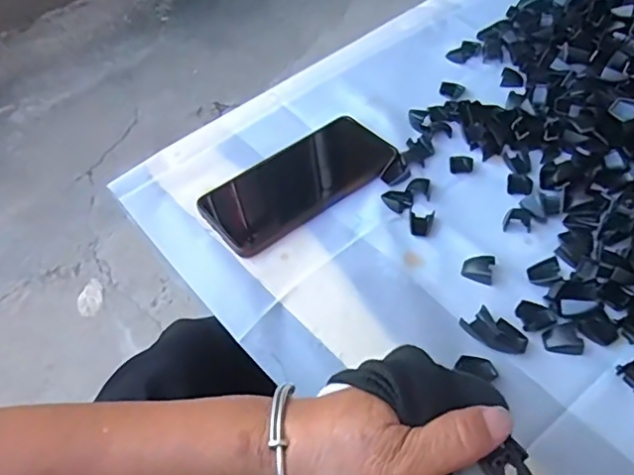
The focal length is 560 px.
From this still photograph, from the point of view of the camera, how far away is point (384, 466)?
0.783 feet

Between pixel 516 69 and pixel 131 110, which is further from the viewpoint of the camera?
pixel 131 110

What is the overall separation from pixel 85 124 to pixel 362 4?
83.8 centimetres

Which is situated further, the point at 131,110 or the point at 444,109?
the point at 131,110

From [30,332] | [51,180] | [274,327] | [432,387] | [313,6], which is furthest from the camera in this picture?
[313,6]

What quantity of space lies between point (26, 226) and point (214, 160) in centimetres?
76.4

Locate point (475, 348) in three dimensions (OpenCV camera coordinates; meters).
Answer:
(0.102, 0.072, 0.364)

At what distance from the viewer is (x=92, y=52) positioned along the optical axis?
4.786ft

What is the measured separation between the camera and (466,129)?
500 millimetres

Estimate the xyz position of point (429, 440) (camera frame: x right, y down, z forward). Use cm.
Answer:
(4.8, 8.7, 24.1)

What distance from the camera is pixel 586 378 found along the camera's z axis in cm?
35.0

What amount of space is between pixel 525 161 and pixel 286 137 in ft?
0.688

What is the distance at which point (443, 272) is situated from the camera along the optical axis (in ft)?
1.340

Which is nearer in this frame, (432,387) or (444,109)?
(432,387)

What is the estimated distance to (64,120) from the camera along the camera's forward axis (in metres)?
1.295

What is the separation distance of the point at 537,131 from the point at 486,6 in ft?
0.773

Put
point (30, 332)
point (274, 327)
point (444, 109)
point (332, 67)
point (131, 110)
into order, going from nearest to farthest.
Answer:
point (274, 327) → point (444, 109) → point (332, 67) → point (30, 332) → point (131, 110)

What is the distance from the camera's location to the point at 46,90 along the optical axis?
136.1 centimetres

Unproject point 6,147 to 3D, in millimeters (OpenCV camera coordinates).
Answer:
(-708, -206, 1263)

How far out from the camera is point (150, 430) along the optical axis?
0.901 ft

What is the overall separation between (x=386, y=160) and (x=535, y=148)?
0.125 meters

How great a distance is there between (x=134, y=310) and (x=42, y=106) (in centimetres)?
65.7

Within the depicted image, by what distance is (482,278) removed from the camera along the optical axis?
1.320ft
